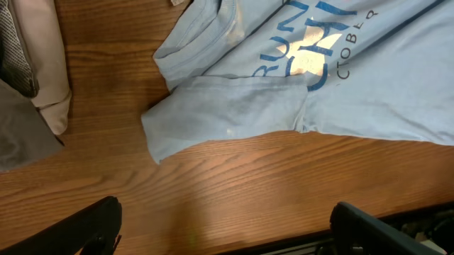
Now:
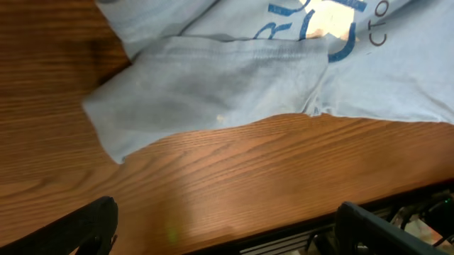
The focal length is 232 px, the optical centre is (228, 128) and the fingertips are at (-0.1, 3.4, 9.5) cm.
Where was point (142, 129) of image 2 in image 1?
[176, 136]
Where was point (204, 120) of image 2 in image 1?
[218, 132]
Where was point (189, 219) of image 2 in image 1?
[206, 221]
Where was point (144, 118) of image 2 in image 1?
[177, 129]
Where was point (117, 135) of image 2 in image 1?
[159, 141]
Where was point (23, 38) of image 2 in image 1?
[108, 80]
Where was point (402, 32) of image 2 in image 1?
[360, 69]
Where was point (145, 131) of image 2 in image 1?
[177, 138]
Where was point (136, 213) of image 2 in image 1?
[165, 211]
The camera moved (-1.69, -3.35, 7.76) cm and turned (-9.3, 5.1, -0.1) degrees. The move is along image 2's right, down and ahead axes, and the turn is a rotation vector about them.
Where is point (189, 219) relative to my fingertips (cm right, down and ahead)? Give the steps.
Same point in image 1: (206, 221)
Lens distortion: small
With the camera's turn undone = (206, 221) rotated by (9.3, -5.1, 0.1) degrees = (186, 180)
Disparity in y = 180 - 219 = -39 px
Pixels from centre = 180 - 128 = 52 px
Depth = (focal length × move down - pixels from centre × move ahead) / disparity = (232 × (-3.35) - 52 × 7.76) / (-39) = (-777.2 - 403.52) / (-39) = -1180.72 / (-39) = 30.3 cm
Right of the camera = (x - centre x) × depth / focal length = (189 - 228) × 30.3 / 232 = -5.1 cm
Down from the camera = (y - centre y) × depth / focal length = (219 - 128) × 30.3 / 232 = 11.9 cm
Offset = (right, down, depth) - fingertips = (-5.1, 11.9, 30.3) - (-0.1, 3.4, 9.5) = (-5.0, 8.5, 20.8) cm
Between the fingers? no
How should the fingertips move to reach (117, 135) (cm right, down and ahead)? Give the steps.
Same point in image 1: (159, 141)
Lens distortion: small
With the camera's turn undone = (159, 141) rotated by (9.3, -5.1, 0.1) degrees = (135, 103)
Disparity in y = 103 - 135 = -32 px
Pixels from centre = 103 - 128 = -25 px
Depth = (focal length × move down - pixels from centre × move ahead) / disparity = (232 × (-3.35) - (-25) × 7.76) / (-32) = (-777.2 - (-194)) / (-32) = -583.2 / (-32) = 18.2 cm
Right of the camera = (x - centre x) × depth / focal length = (117 - 228) × 18.2 / 232 = -8.7 cm
Down from the camera = (y - centre y) × depth / focal length = (135 - 128) × 18.2 / 232 = 0.5 cm
Offset = (right, down, depth) - fingertips = (-8.7, 0.5, 18.2) - (-0.1, 3.4, 9.5) = (-8.6, -2.9, 8.7) cm
Between the fingers? no
